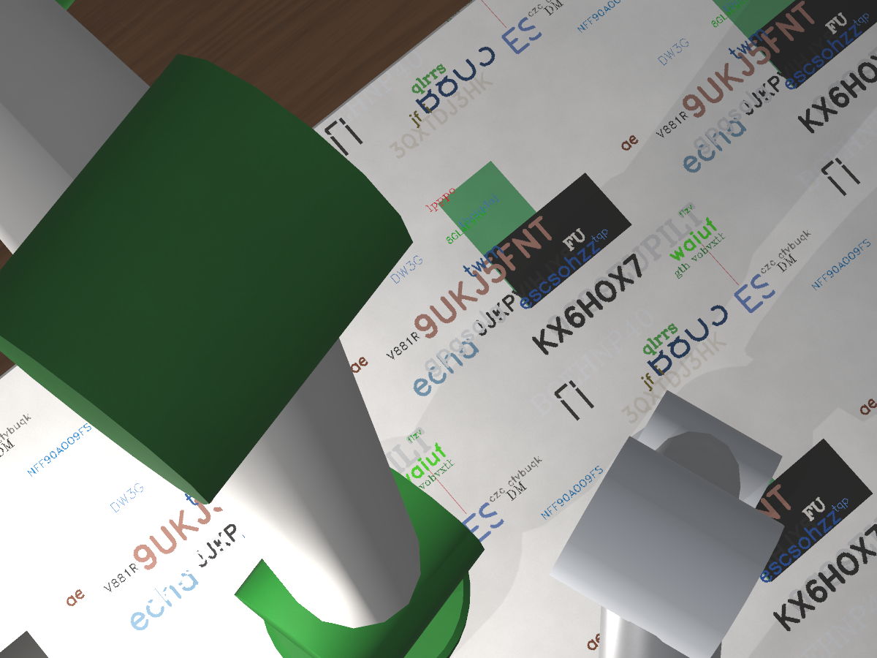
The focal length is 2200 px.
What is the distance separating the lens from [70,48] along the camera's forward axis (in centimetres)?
72.3

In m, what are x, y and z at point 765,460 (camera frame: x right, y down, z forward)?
(0.176, 0.071, 1.182)

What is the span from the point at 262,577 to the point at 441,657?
0.151 meters

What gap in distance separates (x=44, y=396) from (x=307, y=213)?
2.372ft

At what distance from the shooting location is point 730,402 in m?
1.317

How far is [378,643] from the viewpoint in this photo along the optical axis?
44.70 inches

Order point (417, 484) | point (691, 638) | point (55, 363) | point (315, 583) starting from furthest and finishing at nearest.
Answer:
point (417, 484), point (315, 583), point (691, 638), point (55, 363)

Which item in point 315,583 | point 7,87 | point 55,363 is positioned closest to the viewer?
point 55,363

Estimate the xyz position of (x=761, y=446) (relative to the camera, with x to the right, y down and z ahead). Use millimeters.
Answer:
(175, 64, 1195)

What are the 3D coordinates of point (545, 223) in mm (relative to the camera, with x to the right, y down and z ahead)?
(65, -64, 1342)

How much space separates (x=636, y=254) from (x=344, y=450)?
55.8 centimetres

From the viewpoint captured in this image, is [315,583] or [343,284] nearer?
[343,284]

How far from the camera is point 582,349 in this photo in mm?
1324

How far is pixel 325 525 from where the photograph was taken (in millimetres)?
872

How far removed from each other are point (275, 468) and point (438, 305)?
574mm

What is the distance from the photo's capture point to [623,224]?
1342 mm

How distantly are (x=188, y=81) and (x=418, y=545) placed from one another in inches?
20.84

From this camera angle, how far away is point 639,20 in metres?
1.371

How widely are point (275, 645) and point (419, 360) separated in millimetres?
194

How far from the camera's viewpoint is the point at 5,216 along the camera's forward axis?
693 mm

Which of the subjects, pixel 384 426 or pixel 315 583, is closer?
pixel 315 583

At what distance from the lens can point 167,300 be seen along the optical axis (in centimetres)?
61.4
